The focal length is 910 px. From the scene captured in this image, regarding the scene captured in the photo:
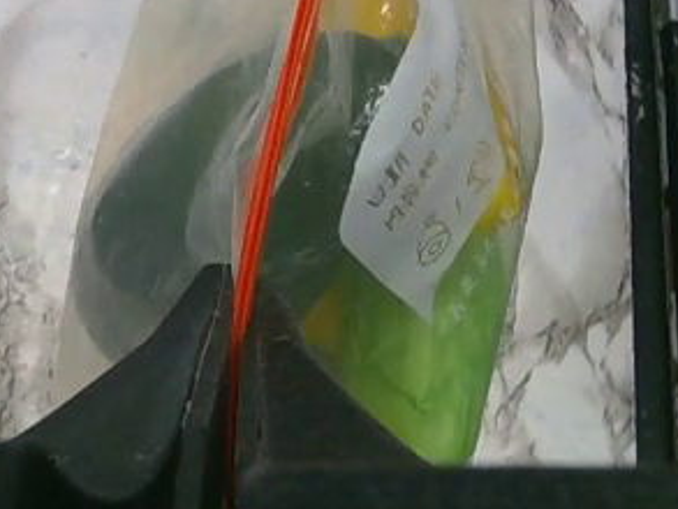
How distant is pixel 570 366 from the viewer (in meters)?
0.390

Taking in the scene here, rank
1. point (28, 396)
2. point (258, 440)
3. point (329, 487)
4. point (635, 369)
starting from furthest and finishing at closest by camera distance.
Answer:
point (635, 369) > point (28, 396) > point (258, 440) > point (329, 487)

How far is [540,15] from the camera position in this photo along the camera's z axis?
44.6 centimetres

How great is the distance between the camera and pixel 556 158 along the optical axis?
0.422 metres

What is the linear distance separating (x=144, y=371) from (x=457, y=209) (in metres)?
0.105

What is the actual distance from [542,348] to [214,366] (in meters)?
0.304

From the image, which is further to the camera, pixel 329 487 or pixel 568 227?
pixel 568 227

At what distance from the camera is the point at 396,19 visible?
16.7 centimetres

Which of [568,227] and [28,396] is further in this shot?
[568,227]

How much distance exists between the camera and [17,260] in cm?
34.0

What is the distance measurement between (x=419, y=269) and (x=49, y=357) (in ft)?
0.640

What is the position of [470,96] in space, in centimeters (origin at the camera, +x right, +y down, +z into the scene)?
(2.7, -3.3, 18.6)

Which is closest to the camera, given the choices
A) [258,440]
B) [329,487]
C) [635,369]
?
[329,487]

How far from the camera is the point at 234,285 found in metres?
0.133

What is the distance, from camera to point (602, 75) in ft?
1.459

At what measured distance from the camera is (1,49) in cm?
36.5

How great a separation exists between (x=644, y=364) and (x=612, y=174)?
0.087 metres

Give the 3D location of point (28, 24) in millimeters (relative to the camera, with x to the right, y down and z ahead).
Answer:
(-132, -98, 372)

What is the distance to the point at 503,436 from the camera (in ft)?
1.224

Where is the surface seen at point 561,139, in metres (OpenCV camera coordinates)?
(0.103, -0.054, 0.426)

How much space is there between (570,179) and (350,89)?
0.279 metres
